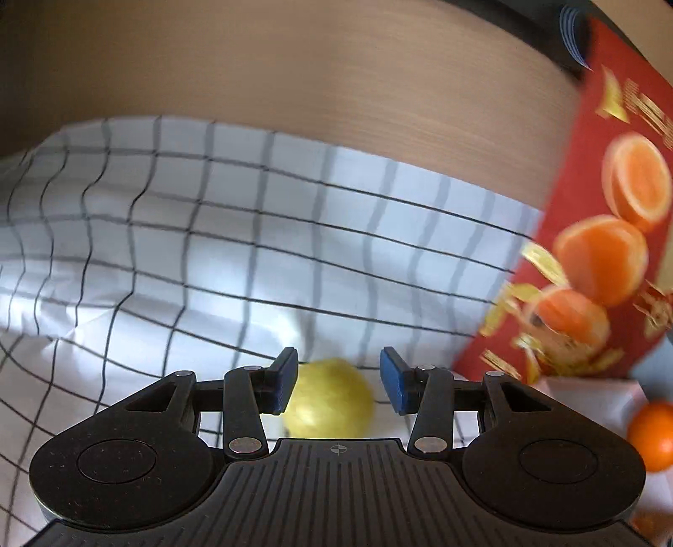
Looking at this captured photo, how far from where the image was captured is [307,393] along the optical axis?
0.567ft

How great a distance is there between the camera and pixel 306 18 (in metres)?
0.16

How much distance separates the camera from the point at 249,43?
0.17 metres

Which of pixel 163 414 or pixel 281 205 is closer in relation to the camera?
pixel 163 414

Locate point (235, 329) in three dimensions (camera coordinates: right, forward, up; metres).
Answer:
(-0.069, 0.204, -0.035)

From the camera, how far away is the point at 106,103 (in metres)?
0.18

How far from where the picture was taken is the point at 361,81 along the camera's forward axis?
0.19 meters

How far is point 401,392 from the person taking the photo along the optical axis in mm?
101

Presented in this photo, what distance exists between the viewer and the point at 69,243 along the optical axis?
185mm

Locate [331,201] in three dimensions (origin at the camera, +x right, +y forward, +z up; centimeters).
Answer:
(-0.5, 24.2, 6.0)

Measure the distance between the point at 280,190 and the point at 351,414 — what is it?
0.555 feet

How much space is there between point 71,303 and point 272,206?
0.19m

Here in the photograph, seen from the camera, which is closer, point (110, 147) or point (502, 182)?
point (110, 147)

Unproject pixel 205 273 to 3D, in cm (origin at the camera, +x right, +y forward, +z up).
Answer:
(-8.9, 20.0, 0.3)

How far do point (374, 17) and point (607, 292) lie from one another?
27.1cm

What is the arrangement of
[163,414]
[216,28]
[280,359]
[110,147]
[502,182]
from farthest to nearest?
1. [502,182]
2. [110,147]
3. [216,28]
4. [280,359]
5. [163,414]

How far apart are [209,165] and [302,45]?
116 mm

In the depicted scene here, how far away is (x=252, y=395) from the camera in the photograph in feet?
0.26

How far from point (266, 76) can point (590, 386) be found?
1.226 ft

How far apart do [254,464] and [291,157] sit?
21.2cm

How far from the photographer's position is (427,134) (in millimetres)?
218

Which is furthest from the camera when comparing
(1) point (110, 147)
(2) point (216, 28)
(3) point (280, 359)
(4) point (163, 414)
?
(1) point (110, 147)

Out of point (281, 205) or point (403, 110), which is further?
point (281, 205)
